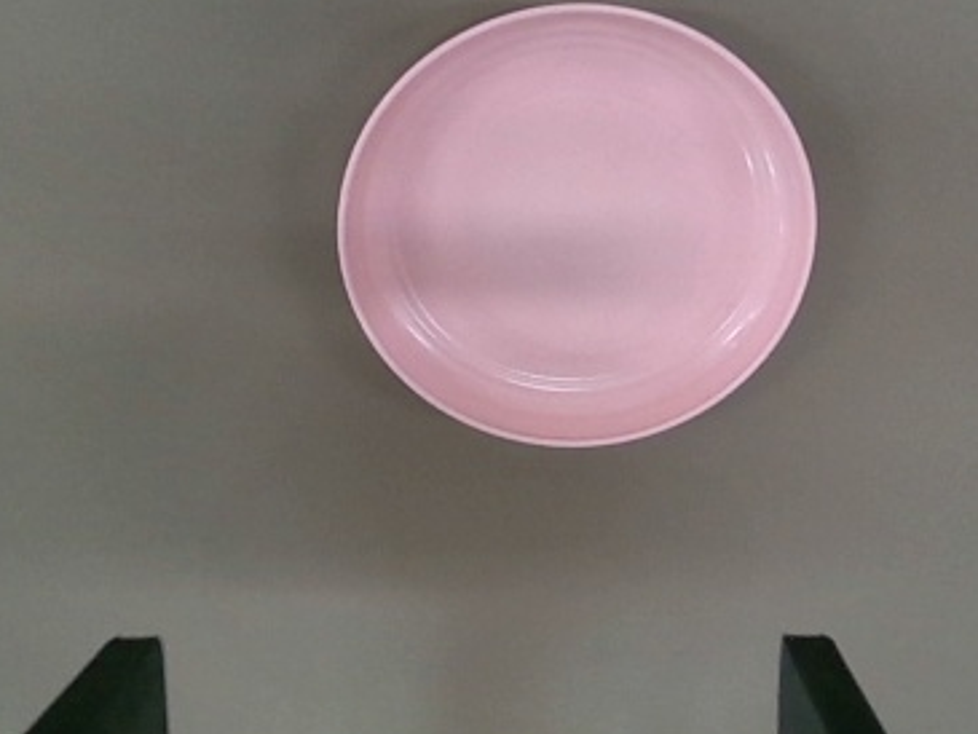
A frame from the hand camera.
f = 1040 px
Input: Is the gripper going to be short of the pink plate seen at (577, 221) even after moving 13 centimeters in the direction it points?
Output: Yes
Input: Where do I need to move, side to side and up and down, to be pointing at the pink plate, in cm? A rough figure will do. Answer in a sentence.
Output: Pointing the fingers straight at the pink plate calls for a shift of 3 centimeters to the right and 6 centimeters up.
